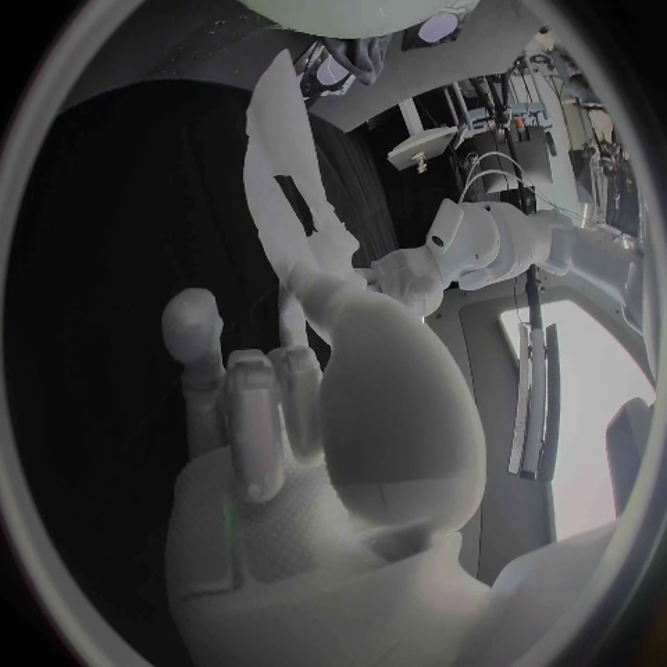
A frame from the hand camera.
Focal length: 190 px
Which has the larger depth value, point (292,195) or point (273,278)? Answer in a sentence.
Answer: Point (292,195) is the more distant one.
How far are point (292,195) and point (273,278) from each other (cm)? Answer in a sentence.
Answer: It's about 33.9 centimeters.
